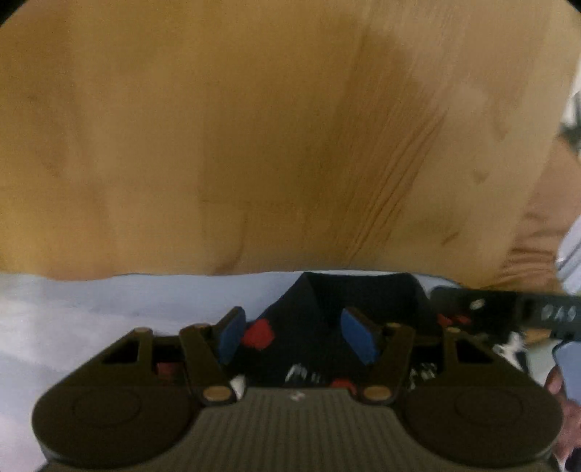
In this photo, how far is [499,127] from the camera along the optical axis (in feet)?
0.546

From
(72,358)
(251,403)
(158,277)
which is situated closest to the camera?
(251,403)

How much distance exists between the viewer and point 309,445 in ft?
0.147

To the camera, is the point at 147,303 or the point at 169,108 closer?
the point at 169,108

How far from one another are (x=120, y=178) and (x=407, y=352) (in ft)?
0.599

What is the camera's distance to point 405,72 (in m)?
0.132

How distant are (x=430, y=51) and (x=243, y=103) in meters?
0.123

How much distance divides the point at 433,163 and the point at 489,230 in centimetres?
14.0

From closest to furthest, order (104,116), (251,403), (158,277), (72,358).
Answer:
1. (251,403)
2. (104,116)
3. (72,358)
4. (158,277)

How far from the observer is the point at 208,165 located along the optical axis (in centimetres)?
15.8

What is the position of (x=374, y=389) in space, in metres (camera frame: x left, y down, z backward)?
(-0.021, 0.035, -0.061)

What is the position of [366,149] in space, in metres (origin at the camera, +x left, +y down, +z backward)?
(-0.051, -0.070, -0.172)

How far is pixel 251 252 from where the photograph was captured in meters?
0.227

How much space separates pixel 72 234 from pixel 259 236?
0.159 metres

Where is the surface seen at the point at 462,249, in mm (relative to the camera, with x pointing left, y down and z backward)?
(-196, -2, -270)

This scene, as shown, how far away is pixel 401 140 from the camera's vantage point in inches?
6.70

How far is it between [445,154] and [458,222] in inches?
3.54

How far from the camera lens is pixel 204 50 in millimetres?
105

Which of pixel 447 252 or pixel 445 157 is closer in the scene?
pixel 445 157

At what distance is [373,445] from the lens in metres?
0.044

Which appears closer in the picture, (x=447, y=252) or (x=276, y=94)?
(x=276, y=94)

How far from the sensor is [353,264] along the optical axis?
0.865ft

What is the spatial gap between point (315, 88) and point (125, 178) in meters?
0.131
